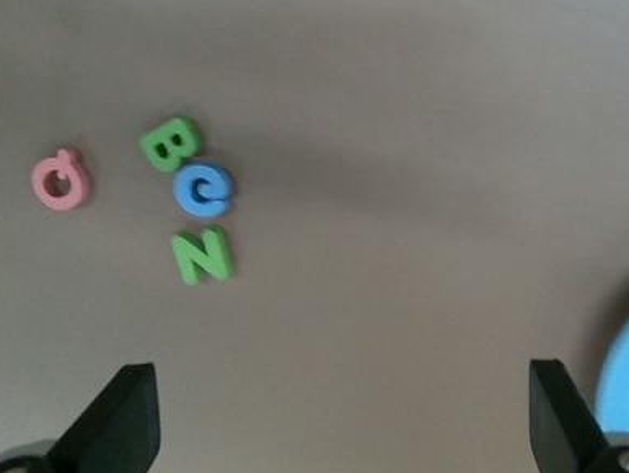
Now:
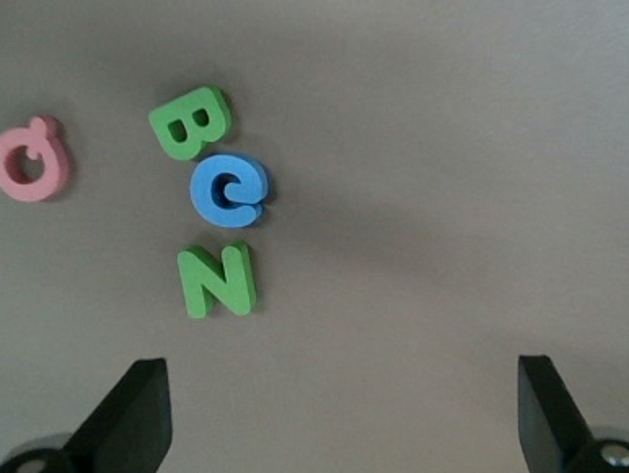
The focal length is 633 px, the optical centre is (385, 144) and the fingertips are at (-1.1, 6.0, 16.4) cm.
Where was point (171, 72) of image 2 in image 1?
[154, 107]
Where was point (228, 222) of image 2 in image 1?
[205, 213]
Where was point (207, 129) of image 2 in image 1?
[182, 148]
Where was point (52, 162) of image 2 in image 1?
[76, 180]
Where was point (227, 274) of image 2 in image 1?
[209, 250]
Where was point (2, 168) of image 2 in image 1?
[41, 188]
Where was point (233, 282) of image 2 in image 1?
[214, 256]
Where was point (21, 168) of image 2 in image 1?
[55, 186]
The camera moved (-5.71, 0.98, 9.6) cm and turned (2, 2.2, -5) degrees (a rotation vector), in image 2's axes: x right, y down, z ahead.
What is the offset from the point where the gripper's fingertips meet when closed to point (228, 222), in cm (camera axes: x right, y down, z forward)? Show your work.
Match in image 1: (205, 213)
Lens distortion: small
Without the rotation = (205, 213) rotated by (-2, -2.2, 5) degrees = (171, 219)
Shift in x = 171 - 228 = -57 px
Pixels from centre = 171 - 385 = -214 px
Depth = (focal length × move right - pixels from centre × move ahead) / shift = (633 × (-5.71) - (-214) × 9.6) / (-57) = (-3614.43 - (-2054.4)) / (-57) = -1560.03 / (-57) = 27.4 cm
Right of the camera = (x - centre x) × depth / focal length = (228 - 385) × 27.4 / 633 = -6.8 cm
Down from the camera = (y - centre y) × depth / focal length = (222 - 144) × 27.4 / 633 = 3.4 cm
Offset = (right, down, depth) - fingertips = (-6.8, 3.4, 27.4) - (-1.1, 6.0, 16.4) = (-5.7, -2.6, 11.0) cm
If I closed now, would that point be between the fingertips? no
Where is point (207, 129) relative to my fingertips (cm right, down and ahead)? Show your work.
Match in image 1: (182, 148)
Lens distortion: small
Without the rotation = (182, 148) rotated by (-2, -2.2, 5) degrees = (154, 151)
Shift in x = 154 - 207 = -53 px
Pixels from centre = 154 - 385 = -231 px
Depth = (focal length × move right - pixels from centre × move ahead) / shift = (633 × (-5.71) - (-231) × 9.6) / (-53) = (-3614.43 - (-2217.6)) / (-53) = -1396.83 / (-53) = 26.4 cm
Right of the camera = (x - centre x) × depth / focal length = (207 - 385) × 26.4 / 633 = -7.4 cm
Down from the camera = (y - centre y) × depth / focal length = (129 - 144) × 26.4 / 633 = -0.6 cm
Offset = (right, down, depth) - fingertips = (-7.4, -0.6, 26.4) - (-1.1, 6.0, 16.4) = (-6.3, -6.6, 10.0) cm
If I closed now, would that point be between the fingertips? no
